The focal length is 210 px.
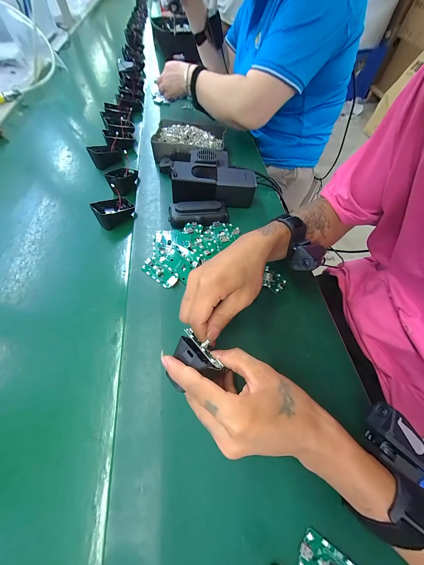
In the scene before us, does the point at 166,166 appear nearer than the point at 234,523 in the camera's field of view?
No

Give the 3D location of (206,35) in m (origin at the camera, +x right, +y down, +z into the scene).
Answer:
(-0.015, -0.707, 0.604)

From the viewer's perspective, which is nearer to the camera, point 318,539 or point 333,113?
point 318,539

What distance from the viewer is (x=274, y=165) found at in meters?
0.642

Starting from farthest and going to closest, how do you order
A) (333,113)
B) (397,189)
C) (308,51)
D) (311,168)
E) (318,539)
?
(311,168)
(333,113)
(308,51)
(397,189)
(318,539)

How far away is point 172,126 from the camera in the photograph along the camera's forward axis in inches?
20.15

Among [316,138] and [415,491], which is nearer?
[415,491]

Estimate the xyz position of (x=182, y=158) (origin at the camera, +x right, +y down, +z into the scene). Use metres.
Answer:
(-0.068, -0.285, 0.485)

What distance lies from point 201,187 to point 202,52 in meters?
0.570

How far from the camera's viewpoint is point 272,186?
1.563 ft

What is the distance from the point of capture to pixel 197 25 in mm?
663

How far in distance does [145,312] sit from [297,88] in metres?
0.585

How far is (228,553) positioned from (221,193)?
0.460 m

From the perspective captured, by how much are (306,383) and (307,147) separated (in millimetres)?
651

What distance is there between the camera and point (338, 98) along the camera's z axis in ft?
1.808

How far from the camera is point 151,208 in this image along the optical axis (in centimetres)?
41.3

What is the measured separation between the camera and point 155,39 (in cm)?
96.2

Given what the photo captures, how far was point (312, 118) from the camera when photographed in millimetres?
565

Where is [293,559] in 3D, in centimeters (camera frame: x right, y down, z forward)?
(7.1, 24.3, 18.5)

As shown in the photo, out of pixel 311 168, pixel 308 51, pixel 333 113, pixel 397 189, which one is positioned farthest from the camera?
pixel 311 168

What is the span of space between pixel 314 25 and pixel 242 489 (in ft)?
2.511

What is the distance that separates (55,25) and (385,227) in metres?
1.876

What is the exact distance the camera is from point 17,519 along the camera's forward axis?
0.311 meters
